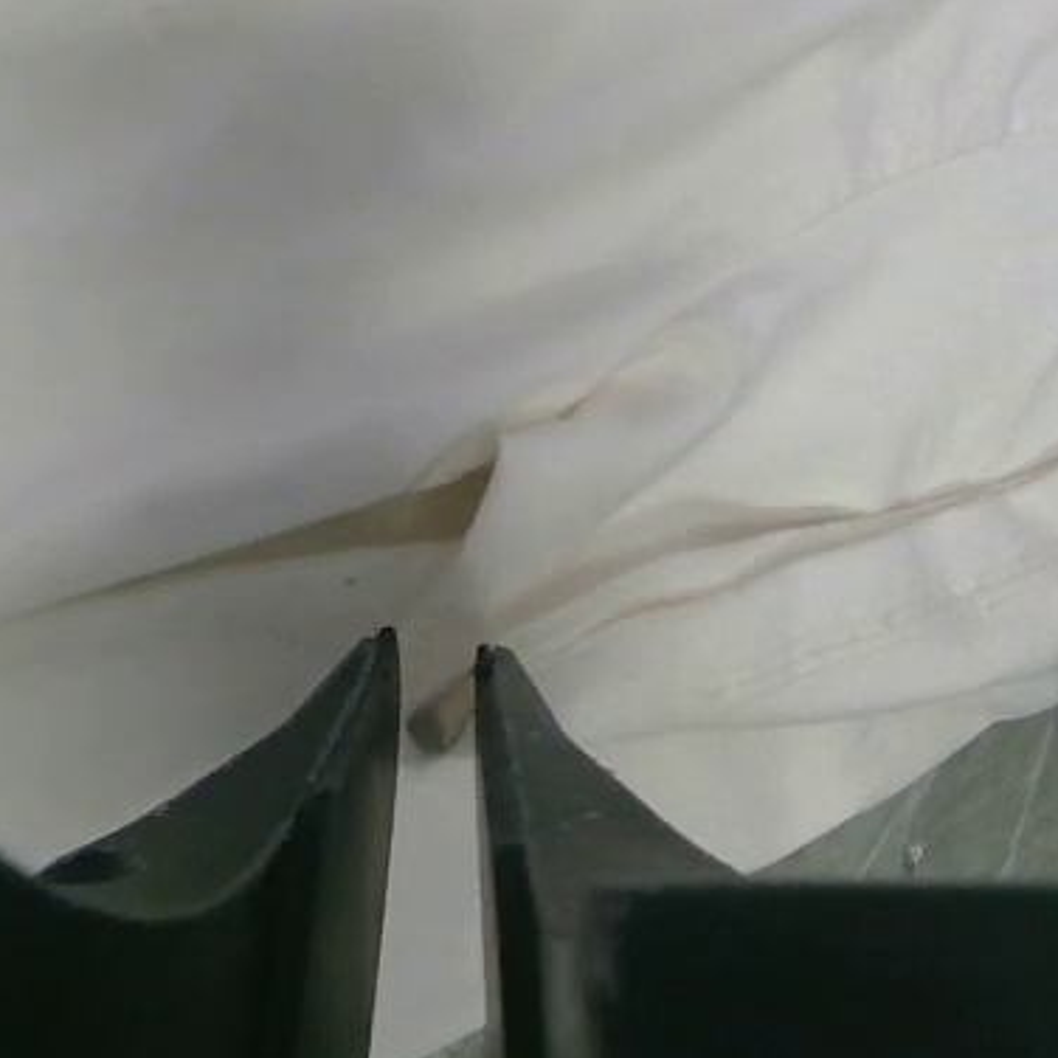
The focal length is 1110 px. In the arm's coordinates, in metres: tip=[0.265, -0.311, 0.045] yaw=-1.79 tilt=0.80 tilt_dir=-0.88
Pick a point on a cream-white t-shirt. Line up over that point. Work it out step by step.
Cream-white t-shirt: pixel (431, 192)
Where the gripper would land: (351, 609)
Error right in the image ≈ 0.013 m
Error up in the image ≈ 0.062 m
Image right, in the arm's axes = (cos(yaw), sin(yaw)) = (cos(-1.79), sin(-1.79)) = (-0.217, -0.976)
Image up, in the arm's axes = (-sin(yaw), cos(yaw)) = (0.976, -0.217)
Move = error right · image right + error up · image up = 0.013 · (-0.217, -0.976) + 0.062 · (0.976, -0.217) = (0.058, -0.026) m
New position = tip + move = (0.265, -0.311) + (0.058, -0.026) = (0.323, -0.337) m
Length of the move = √(0.058² + (-0.026)²) = 0.064 m
Lined up before the move (within 0.02 m)? 0.064 ≥ 0.02, so no
